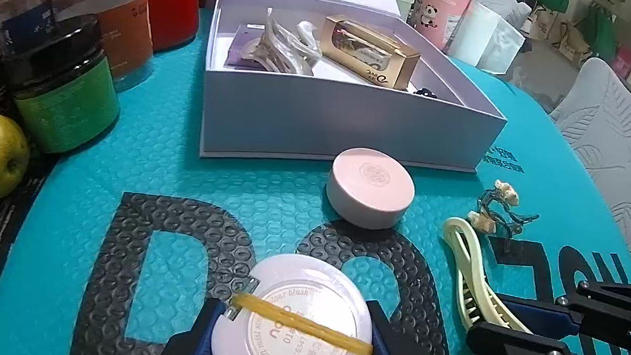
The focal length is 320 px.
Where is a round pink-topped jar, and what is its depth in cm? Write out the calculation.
Pixel: (370, 187)
Edge pixels: (330, 169), (407, 209)
Apparent size = sqrt((407 - 330)**2 + (209 - 169)**2) = 87 px
True size ~ 4.7 cm
Distance from the camera = focal length * true size / apparent size = 320 * 4.7 / 87 = 17.3 cm
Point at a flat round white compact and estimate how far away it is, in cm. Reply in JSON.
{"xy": [291, 334], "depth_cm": 9.7}
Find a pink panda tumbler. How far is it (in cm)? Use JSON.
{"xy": [442, 4], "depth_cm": 37.9}
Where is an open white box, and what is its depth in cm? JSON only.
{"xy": [342, 122], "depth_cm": 18.2}
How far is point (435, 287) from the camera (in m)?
0.160
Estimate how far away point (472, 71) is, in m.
0.409
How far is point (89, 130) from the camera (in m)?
0.170
